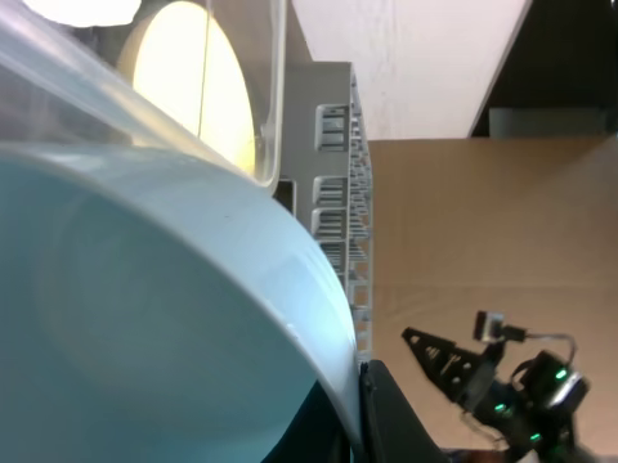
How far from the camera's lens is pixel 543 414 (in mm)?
496

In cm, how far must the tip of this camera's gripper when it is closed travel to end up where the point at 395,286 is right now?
103.6

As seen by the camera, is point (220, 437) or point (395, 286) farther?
point (395, 286)

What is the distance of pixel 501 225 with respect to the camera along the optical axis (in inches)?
42.08

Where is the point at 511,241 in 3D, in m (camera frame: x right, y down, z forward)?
(0.537, 0.026, 1.058)

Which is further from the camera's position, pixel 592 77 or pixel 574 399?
pixel 592 77

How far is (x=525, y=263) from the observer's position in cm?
104.2

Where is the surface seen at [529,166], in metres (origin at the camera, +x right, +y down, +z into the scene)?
(0.599, -0.177, 1.078)

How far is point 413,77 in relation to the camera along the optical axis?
840 mm

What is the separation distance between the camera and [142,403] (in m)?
0.151

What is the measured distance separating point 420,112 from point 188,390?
0.971 meters

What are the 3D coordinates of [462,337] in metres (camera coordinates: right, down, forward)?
(0.398, 0.275, 1.047)

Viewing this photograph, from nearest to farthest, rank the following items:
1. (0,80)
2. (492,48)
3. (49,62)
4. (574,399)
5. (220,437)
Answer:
1. (220,437)
2. (0,80)
3. (49,62)
4. (574,399)
5. (492,48)

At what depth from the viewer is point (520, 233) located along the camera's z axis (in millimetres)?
1056

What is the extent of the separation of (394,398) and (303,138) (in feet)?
1.578

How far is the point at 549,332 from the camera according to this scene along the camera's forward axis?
100.5cm

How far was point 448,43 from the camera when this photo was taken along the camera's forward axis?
725mm

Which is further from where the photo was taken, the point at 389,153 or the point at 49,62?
the point at 389,153

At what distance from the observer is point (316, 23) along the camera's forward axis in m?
0.684

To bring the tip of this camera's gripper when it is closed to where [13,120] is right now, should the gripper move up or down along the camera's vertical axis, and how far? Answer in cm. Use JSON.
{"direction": "up", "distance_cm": 7.9}

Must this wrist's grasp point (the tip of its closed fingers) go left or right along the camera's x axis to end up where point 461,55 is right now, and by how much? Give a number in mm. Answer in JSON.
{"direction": "right", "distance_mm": 278}

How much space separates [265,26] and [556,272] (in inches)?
36.71

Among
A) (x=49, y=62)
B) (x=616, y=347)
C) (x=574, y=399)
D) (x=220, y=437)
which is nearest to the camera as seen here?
(x=220, y=437)

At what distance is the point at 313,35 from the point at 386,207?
0.541 meters

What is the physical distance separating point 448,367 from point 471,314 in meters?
0.617

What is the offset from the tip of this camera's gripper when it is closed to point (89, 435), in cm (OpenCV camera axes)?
(-7.9, 3.2, 4.6)

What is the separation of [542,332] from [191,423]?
3.553 ft
